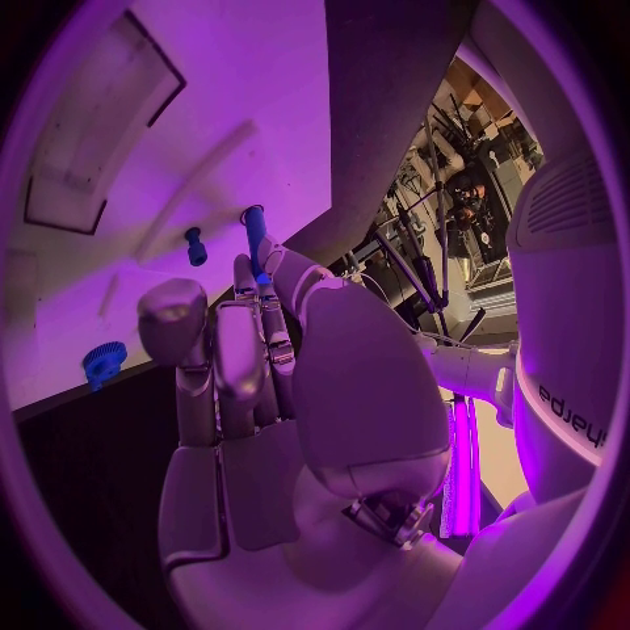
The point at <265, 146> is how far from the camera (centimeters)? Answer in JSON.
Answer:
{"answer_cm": 9.2}
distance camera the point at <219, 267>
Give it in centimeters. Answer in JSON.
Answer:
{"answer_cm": 17.9}
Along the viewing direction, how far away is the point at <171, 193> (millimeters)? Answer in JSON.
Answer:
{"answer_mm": 73}
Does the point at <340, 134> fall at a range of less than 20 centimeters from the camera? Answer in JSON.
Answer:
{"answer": true}
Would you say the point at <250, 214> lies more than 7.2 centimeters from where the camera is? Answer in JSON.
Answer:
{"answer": true}
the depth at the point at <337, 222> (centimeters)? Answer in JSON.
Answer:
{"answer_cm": 30.9}
